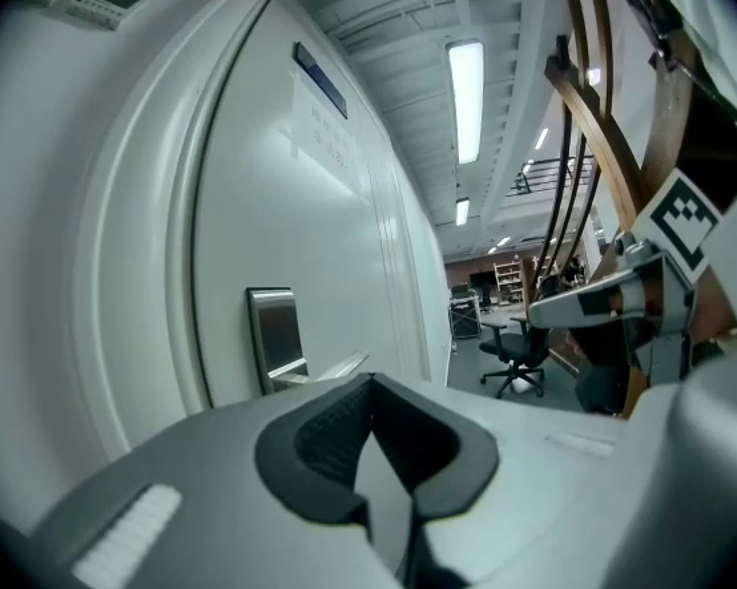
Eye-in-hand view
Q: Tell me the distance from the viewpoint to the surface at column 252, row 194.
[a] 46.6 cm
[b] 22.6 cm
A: b
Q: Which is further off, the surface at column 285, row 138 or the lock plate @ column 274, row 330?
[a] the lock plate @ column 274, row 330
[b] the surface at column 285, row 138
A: b
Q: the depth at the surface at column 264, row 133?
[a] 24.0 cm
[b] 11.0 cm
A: a
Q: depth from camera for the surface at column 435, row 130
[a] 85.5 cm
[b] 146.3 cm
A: b
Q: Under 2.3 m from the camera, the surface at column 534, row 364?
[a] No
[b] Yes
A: b
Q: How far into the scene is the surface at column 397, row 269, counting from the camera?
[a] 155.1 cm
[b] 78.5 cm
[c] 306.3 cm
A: b
